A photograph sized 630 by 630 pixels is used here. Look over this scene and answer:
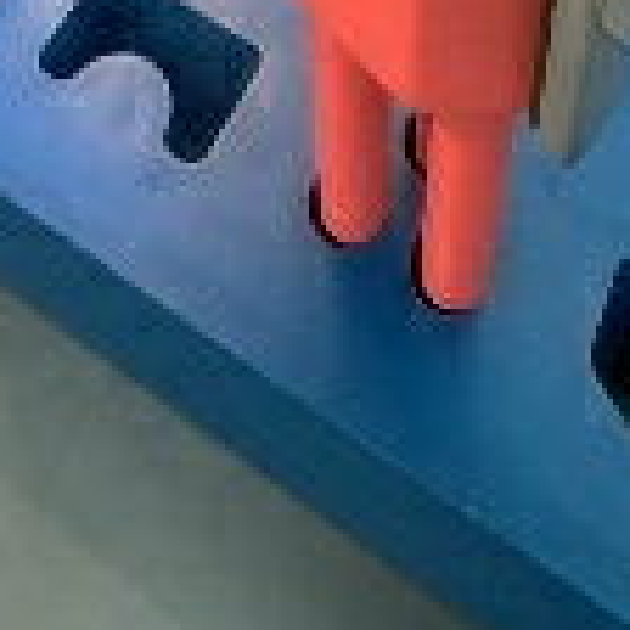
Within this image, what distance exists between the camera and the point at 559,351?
0.631 ft

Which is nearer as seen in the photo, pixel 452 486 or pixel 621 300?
pixel 452 486

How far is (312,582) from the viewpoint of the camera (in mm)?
227

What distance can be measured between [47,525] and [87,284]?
4.9cm

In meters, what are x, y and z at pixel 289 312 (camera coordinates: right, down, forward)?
(-0.005, -0.001, 0.198)

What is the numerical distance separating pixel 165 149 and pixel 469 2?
0.110 m

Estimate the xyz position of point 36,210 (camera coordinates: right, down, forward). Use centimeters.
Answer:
(-6.4, -1.9, 20.9)

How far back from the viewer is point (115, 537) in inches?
9.15

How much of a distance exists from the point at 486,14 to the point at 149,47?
0.150 metres

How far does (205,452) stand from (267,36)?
0.274ft

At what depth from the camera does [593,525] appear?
17.8 cm

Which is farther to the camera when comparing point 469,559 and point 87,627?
point 87,627

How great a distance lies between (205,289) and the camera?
7.87 inches

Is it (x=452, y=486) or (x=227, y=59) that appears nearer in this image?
(x=452, y=486)

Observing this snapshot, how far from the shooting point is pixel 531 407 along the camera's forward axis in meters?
0.188

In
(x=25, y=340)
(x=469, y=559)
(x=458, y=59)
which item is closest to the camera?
(x=458, y=59)

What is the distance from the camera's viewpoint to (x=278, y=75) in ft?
0.727

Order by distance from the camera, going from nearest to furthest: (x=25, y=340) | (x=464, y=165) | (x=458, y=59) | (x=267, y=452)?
(x=458, y=59) → (x=464, y=165) → (x=267, y=452) → (x=25, y=340)

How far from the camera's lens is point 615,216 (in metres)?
0.204

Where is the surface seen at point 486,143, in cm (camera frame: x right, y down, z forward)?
(3.0, -2.2, 15.0)

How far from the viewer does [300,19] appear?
228mm

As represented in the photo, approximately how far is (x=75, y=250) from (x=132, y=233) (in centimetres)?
1.4

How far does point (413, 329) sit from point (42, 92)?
10.3 centimetres
